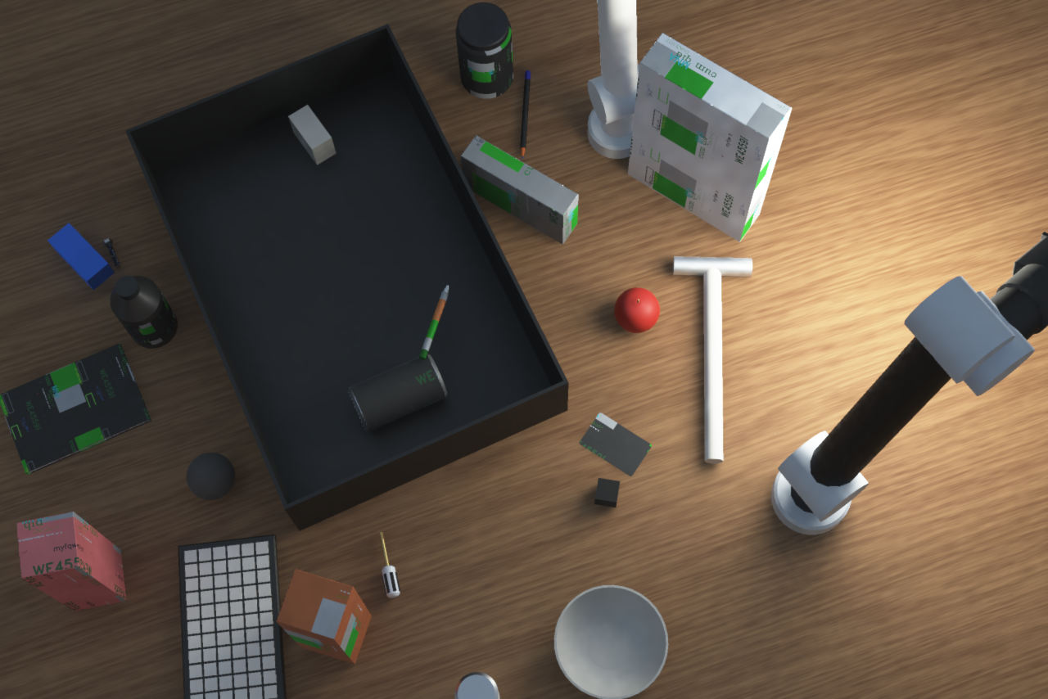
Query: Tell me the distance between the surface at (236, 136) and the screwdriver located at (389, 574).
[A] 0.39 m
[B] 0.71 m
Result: [B]
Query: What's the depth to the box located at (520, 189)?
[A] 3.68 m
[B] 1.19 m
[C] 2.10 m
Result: [C]
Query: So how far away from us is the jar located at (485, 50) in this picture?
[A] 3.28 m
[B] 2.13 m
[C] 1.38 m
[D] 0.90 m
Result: [B]
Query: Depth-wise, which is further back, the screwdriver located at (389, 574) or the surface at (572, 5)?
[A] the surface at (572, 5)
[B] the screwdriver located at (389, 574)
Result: [A]
